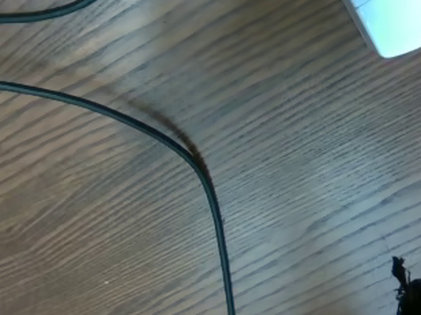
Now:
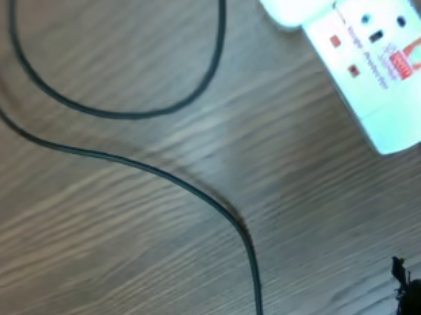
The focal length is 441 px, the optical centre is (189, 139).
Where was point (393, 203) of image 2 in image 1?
[390, 114]
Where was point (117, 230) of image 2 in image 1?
[33, 170]
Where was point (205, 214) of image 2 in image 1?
[145, 142]
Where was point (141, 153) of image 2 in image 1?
[45, 70]
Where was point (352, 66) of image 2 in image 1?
out of view
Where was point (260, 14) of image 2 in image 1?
out of view
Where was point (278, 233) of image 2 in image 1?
[241, 160]
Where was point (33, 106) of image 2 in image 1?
out of view
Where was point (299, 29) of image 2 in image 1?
out of view
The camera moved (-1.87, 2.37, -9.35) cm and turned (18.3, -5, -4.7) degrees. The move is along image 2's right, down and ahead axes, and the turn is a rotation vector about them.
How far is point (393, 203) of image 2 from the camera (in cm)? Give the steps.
In image 1: (390, 114)
Lens distortion: small
Without the rotation = (390, 114) rotated by (-18.3, 5, 4.7) degrees = (444, 280)
Shift in y = 280 - 203 = 77 px
Pixels from centre = 280 - 139 = 141 px
Depth = (focal length · move down - pixels from centre · move ahead) / shift = (441 · 2.37 - 141 · (-9.35)) / 77 = (1045.17 - (-1318.35)) / 77 = 2363.52 / 77 = 30.7 cm
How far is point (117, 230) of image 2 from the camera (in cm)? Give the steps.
In image 1: (33, 170)
Lens distortion: small
Without the rotation = (33, 170) rotated by (-18.3, 5, 4.7) degrees = (58, 304)
Shift in y = 304 - 230 = 74 px
Pixels from centre = 304 - 139 = 165 px
Depth = (focal length · move down - pixels from centre · move ahead) / shift = (441 · 2.37 - 165 · (-9.35)) / 74 = (1045.17 - (-1542.75)) / 74 = 2587.92 / 74 = 35.0 cm
